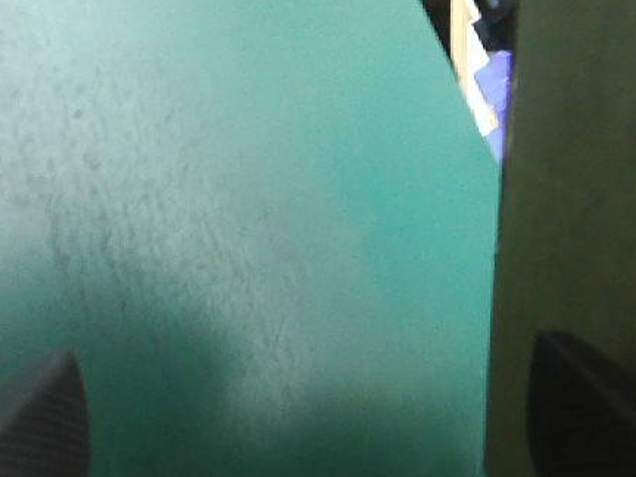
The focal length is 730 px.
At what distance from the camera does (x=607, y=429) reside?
95mm

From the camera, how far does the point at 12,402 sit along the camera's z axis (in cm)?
9.7

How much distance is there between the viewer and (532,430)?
0.397 feet

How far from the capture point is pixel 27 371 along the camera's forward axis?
0.107 metres
